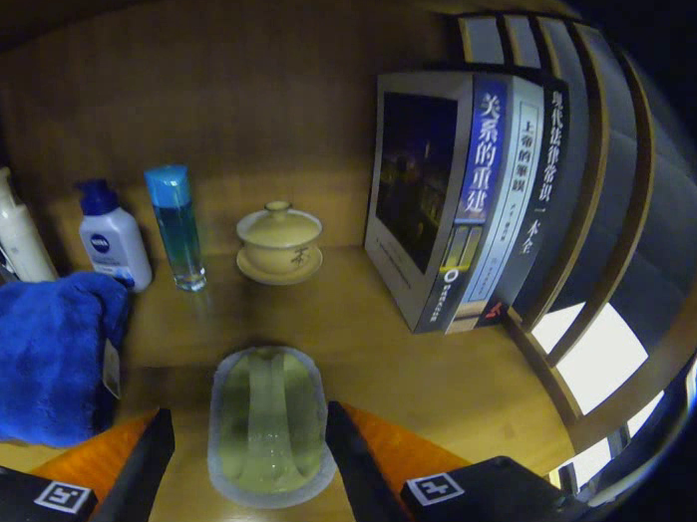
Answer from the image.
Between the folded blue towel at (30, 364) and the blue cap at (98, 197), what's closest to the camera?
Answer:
I'd say the folded blue towel.
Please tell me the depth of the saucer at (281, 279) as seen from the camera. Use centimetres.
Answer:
The saucer at (281, 279) sits about 32.8 cm away.
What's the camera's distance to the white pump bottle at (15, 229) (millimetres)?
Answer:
I'd estimate 201 mm.
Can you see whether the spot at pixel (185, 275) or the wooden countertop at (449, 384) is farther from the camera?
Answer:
The spot at pixel (185, 275) is farther.
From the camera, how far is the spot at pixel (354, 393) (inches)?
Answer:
That's 9.2 in.
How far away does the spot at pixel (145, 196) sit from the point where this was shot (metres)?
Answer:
Depth: 0.316 m.
